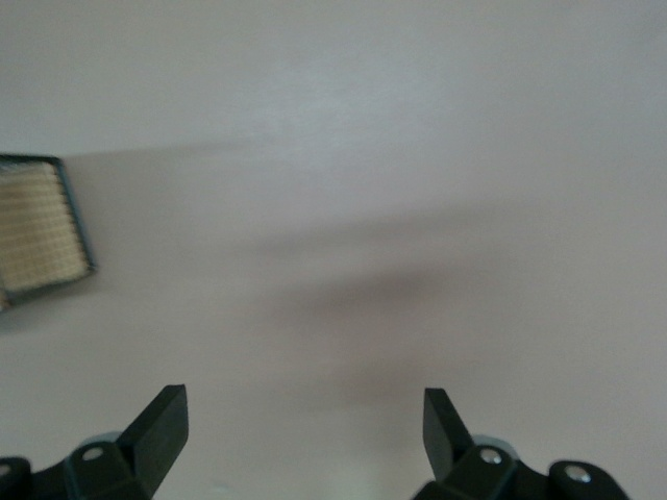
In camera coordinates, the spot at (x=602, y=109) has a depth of 494 mm.
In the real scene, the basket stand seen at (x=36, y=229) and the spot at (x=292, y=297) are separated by 336 mm, point to point.
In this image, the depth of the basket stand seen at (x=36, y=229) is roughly 507 mm.
